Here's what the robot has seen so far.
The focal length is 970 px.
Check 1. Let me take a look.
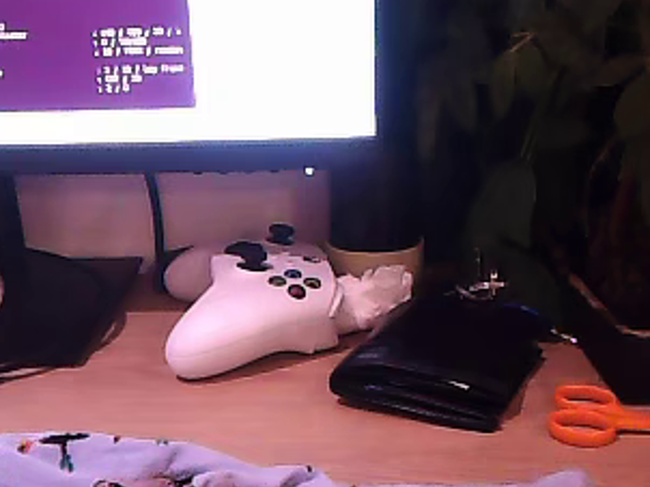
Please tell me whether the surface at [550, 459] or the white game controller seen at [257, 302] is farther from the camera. the white game controller seen at [257, 302]
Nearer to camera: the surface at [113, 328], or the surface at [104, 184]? the surface at [113, 328]
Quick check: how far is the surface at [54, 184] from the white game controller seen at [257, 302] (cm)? 25.0 centimeters
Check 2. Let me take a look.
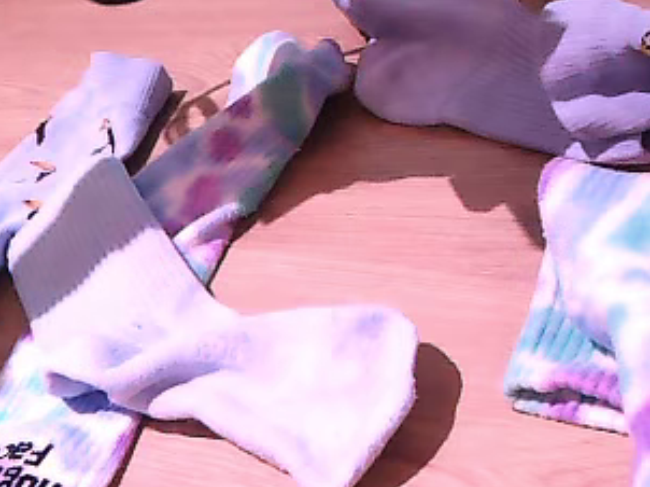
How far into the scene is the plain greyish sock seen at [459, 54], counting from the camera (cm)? 43.4 centimeters
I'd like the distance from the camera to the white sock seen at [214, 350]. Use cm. 32.7 centimeters
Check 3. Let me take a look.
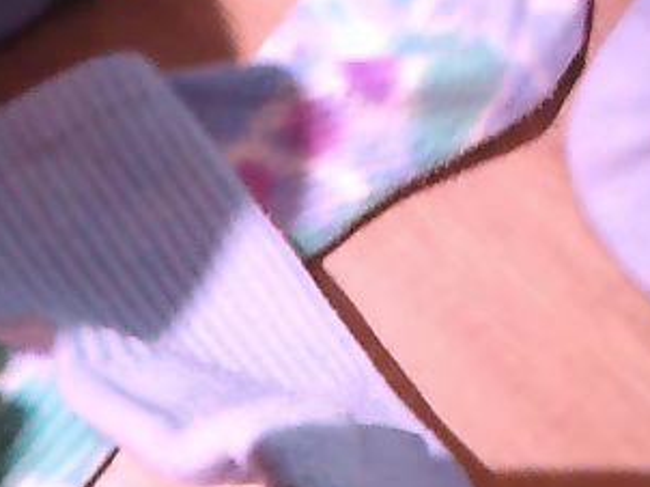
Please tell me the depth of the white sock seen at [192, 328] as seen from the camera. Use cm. 19.0 centimeters
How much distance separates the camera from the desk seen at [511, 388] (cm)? 24.2 centimeters
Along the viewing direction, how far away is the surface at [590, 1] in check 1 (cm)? 52.9 centimeters
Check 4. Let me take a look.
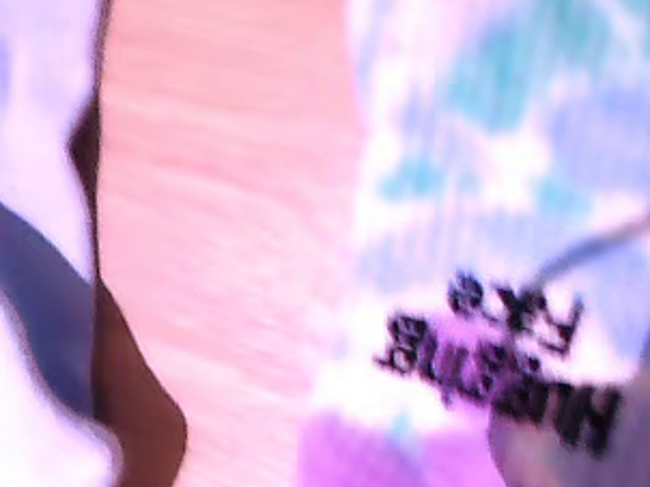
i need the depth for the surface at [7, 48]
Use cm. 26.2 centimeters
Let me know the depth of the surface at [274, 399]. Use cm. 23.4 centimeters
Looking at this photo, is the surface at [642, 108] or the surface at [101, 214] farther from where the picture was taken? the surface at [101, 214]
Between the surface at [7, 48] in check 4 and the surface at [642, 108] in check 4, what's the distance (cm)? 16.5 centimeters
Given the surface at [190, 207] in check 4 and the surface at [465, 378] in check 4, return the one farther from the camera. the surface at [190, 207] in check 4
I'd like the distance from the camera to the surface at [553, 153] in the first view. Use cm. 57.9 centimeters
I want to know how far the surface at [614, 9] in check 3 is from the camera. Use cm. 27.3 centimeters
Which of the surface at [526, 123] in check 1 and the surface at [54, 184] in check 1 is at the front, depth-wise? the surface at [526, 123] in check 1
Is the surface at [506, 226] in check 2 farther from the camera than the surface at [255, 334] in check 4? yes
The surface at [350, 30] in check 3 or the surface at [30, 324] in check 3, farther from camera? the surface at [350, 30] in check 3
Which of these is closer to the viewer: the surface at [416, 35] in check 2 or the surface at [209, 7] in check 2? the surface at [416, 35] in check 2
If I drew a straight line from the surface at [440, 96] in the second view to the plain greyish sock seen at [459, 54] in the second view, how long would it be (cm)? 2.0 centimeters
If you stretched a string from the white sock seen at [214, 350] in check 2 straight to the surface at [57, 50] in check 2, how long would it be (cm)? 35.3 centimeters
